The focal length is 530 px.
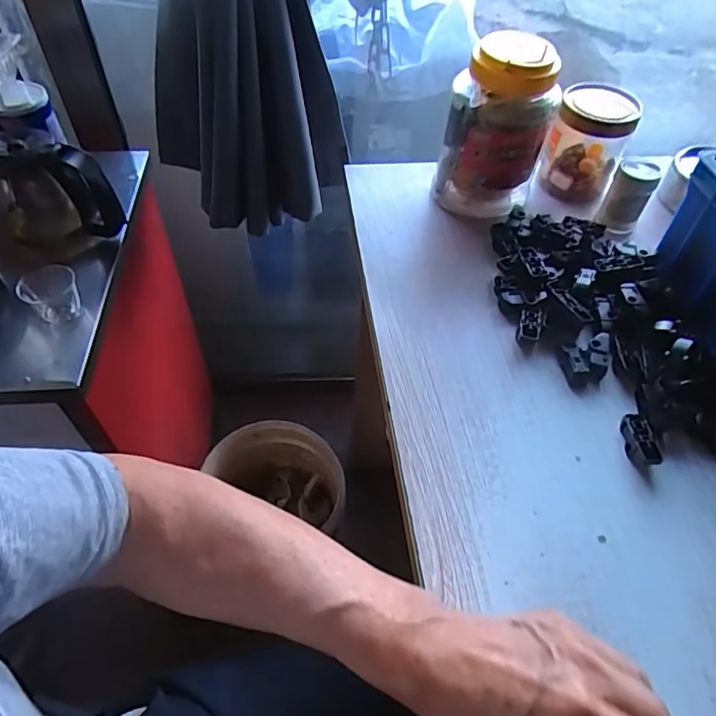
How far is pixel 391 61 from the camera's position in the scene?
102.5 centimetres

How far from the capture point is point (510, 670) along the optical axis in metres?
0.271

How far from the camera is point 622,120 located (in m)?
0.573

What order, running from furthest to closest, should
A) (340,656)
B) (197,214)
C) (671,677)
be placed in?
(197,214), (671,677), (340,656)

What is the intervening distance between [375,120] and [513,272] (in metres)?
0.721

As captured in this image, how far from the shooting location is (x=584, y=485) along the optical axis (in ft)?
1.381

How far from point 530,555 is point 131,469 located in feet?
0.931

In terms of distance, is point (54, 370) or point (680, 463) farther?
point (54, 370)

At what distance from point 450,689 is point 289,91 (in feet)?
1.870

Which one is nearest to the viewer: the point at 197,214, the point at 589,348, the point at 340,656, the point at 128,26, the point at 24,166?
the point at 340,656

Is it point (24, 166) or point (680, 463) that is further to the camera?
point (24, 166)

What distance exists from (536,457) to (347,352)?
3.149 feet

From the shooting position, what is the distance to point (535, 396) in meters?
0.474

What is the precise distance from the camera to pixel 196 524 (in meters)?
0.331

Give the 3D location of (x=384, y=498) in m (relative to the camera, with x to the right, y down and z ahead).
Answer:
(0.070, 0.365, 1.383)

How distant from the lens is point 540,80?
0.516 metres

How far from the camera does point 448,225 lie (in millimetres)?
619

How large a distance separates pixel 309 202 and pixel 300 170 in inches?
1.73

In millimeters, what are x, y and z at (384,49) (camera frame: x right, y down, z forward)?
(49, -576, 995)

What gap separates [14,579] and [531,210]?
613mm

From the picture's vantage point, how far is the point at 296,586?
1.043 ft

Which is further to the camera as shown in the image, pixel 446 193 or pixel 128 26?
pixel 128 26

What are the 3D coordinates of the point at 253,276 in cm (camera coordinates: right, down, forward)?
(-26.5, -20.7, 134.7)
